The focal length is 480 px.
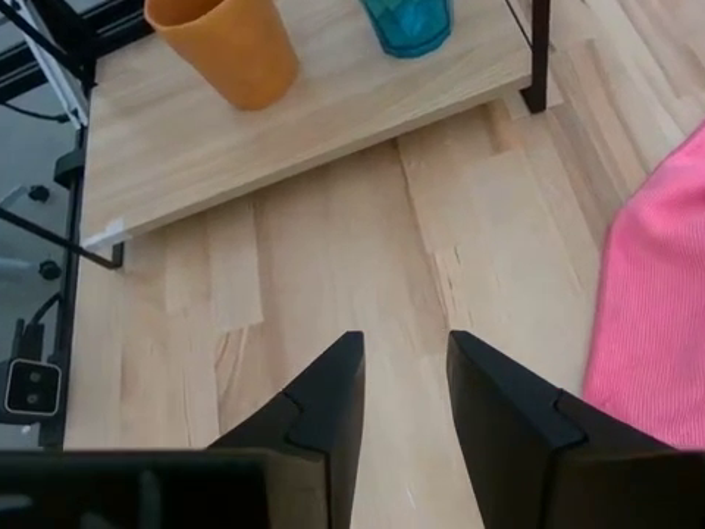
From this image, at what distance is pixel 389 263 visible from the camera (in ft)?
1.191

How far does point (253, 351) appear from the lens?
1.224 ft

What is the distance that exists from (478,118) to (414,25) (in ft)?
0.291

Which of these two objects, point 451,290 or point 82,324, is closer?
point 451,290

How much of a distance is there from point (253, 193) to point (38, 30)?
33.3cm

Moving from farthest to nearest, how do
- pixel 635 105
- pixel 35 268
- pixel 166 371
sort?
pixel 35 268
pixel 166 371
pixel 635 105

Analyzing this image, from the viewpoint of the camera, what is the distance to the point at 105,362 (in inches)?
16.50

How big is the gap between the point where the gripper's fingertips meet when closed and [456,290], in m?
0.238

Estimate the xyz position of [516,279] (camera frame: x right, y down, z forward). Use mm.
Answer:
(114, 11, 327)

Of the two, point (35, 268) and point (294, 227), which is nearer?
point (294, 227)

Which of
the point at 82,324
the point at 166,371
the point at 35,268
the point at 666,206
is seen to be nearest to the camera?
the point at 666,206

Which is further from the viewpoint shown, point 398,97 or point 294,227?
point 294,227

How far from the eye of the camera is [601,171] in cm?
33.7

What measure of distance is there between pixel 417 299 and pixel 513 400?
27.6cm

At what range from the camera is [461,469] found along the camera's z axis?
29.3 cm

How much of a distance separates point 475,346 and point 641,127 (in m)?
0.328

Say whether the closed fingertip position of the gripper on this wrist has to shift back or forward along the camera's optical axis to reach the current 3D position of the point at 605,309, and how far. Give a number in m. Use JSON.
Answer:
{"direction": "forward", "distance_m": 0.187}

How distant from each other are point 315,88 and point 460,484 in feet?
1.046

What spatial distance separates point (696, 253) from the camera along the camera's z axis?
27.6 cm

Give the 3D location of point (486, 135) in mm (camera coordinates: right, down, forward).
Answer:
(108, -103, 378)

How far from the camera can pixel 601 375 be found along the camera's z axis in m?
0.281

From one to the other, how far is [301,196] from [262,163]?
1.82 inches

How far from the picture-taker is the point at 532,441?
0.064m

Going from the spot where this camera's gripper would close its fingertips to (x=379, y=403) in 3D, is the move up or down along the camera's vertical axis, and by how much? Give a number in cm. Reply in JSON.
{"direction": "down", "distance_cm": 7.6}

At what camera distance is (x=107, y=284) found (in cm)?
45.3

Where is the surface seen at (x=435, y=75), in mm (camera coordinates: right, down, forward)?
(64, -144, 362)

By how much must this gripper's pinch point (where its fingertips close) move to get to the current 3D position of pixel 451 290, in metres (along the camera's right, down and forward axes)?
(0.057, -0.001, 0.231)
